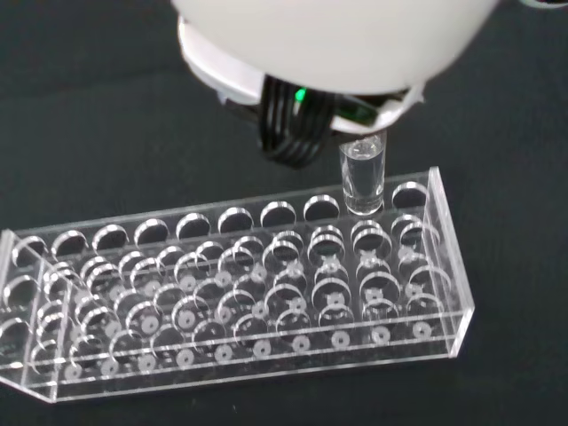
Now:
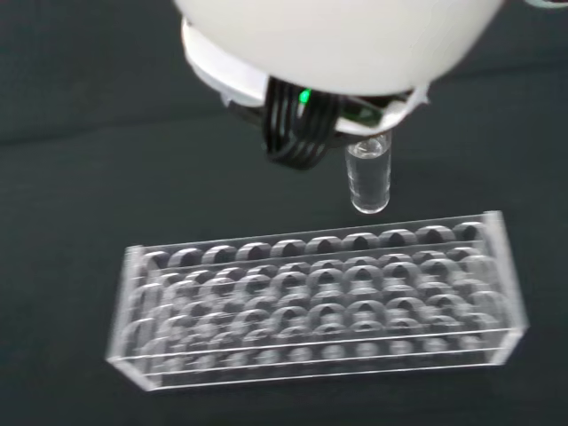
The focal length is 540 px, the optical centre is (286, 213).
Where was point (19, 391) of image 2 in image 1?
out of view
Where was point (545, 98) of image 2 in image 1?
[507, 44]
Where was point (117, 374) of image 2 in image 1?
[3, 386]
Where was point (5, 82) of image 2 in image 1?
out of view
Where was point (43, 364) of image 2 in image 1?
out of view
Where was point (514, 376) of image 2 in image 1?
[471, 369]
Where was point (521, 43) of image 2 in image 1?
out of view
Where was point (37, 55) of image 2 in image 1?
out of view
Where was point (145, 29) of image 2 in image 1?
out of view
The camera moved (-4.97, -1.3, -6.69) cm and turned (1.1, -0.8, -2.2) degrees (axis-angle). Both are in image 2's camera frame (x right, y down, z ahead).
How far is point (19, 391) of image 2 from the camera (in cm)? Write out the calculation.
Same point in image 1: out of view, so can't triangulate
Depth by eye ≈ 41.1 cm
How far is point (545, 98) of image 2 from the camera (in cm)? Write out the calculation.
Same point in image 1: (507, 44)
Lens distortion: small
Corrected for the turn = (507, 44) rotated by (-1.1, 0.8, 2.2) degrees = (521, 63)
Parallax in y = 63 − 98 = -35 px
Pixels from centre = 63 − 213 = -150 px
Depth = (focal length × move down − pixels from centre × move ahead) / parallax = (540 × (-1.3) − (-150) × (-6.69)) / (-35) = (-702 − 1003.5) / (-35) = -1705.5 / (-35) = 48.7 cm
